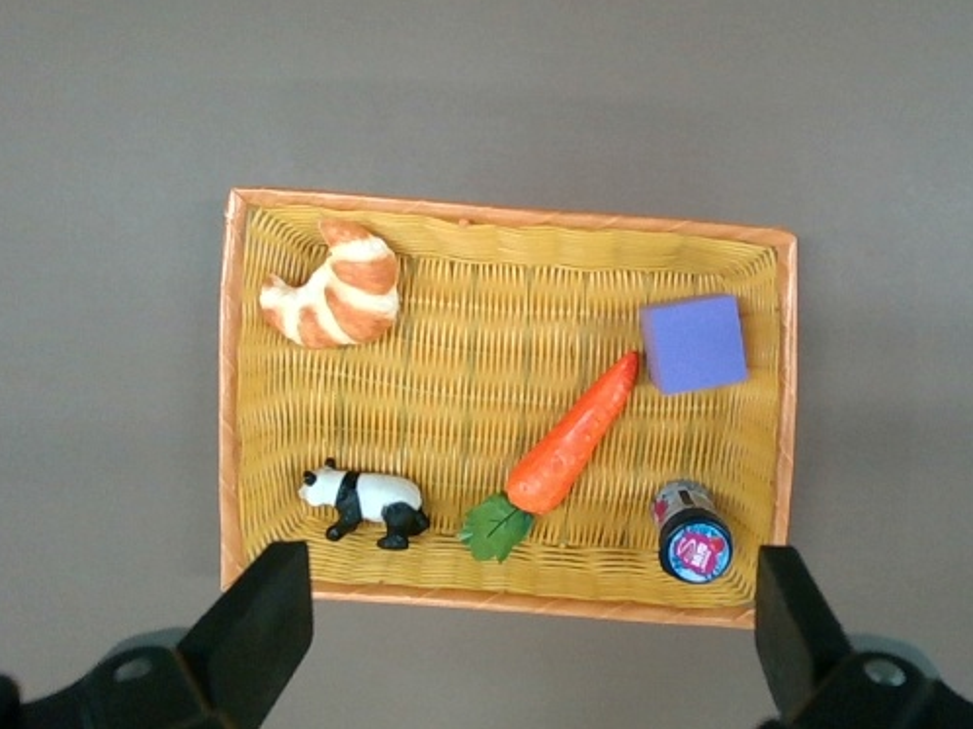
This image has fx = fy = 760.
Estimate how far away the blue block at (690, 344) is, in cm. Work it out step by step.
True size ≈ 6.7 cm
Edges: (645, 353), (741, 336)
Apparent size = sqrt((741 - 645)^2 + (353 - 336)^2) = 97 px
Distance = focal length * true size / apparent size = 760 * 6.7 / 97 = 52.5 cm
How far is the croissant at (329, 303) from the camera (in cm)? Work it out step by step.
True size ≈ 9.5 cm
Edges: (295, 341), (384, 242)
Apparent size = sqrt((384 - 295)^2 + (341 - 242)^2) = 133 px
Distance = focal length * true size / apparent size = 760 * 9.5 / 133 = 54.3 cm
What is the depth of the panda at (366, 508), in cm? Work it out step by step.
True size ≈ 9.7 cm
Edges: (299, 490), (427, 526)
Apparent size = sqrt((427 - 299)^2 + (526 - 490)^2) = 133 px
Distance = focal length * true size / apparent size = 760 * 9.7 / 133 = 55.4 cm
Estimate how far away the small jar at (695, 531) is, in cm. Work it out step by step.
True size ≈ 4.4 cm
Edges: (660, 536), (726, 527)
Apparent size = sqrt((726 - 660)^2 + (536 - 527)^2) = 67 px
Distance = focal length * true size / apparent size = 760 * 4.4 / 67 = 49.9 cm
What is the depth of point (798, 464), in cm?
59.6
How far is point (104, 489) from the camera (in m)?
0.584
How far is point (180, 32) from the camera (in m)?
0.570
